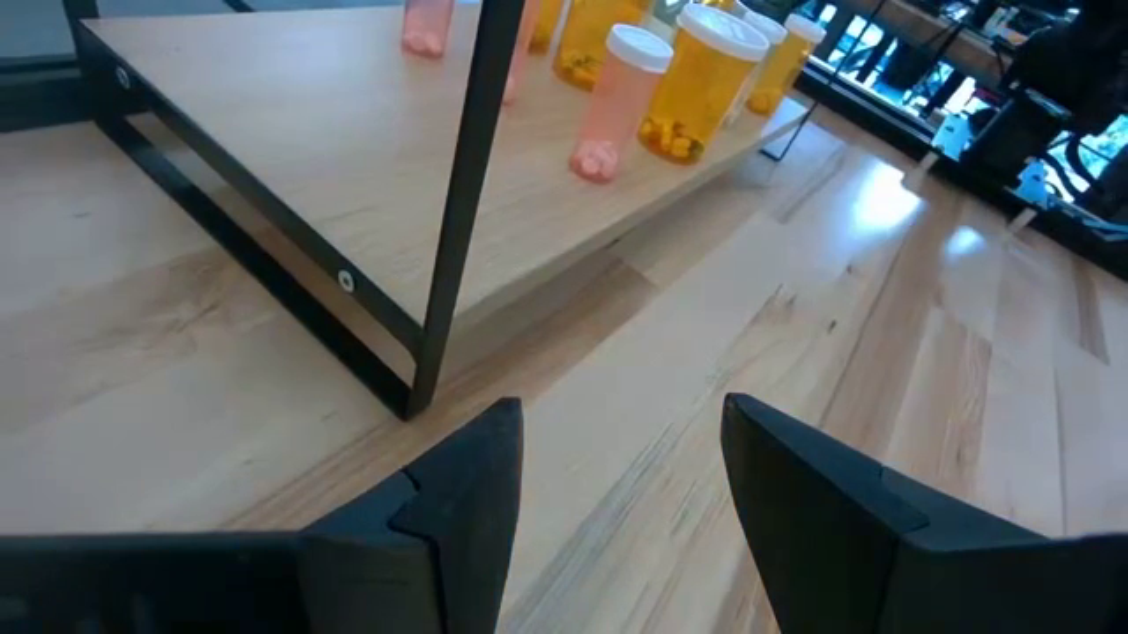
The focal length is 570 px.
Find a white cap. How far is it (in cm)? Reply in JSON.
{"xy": [637, 44], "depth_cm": 22.7}
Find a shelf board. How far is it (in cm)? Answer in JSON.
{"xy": [330, 111], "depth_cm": 22.9}
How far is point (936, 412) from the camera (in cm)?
30.3
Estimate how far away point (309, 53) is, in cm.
25.5
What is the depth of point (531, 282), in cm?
20.8
